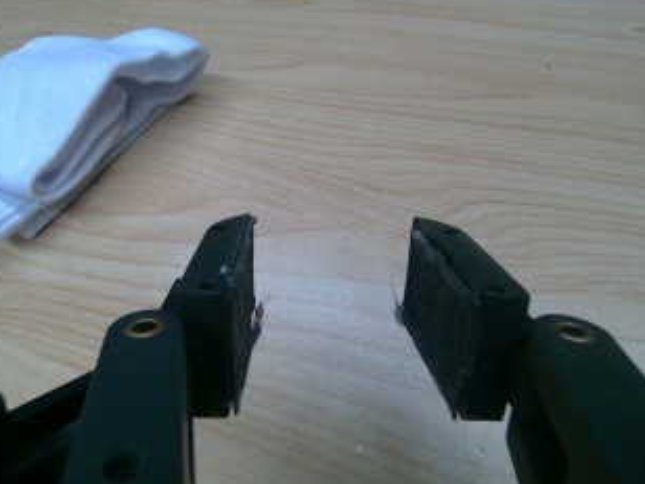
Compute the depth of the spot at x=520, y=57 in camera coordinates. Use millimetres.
224 millimetres.
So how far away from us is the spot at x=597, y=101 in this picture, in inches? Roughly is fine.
8 inches.
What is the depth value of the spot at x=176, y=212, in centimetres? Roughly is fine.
19 centimetres.
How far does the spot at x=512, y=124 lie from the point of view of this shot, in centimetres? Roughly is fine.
20 centimetres.
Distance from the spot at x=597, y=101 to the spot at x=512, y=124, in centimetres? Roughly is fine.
4 centimetres.
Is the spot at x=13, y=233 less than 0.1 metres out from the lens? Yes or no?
No.
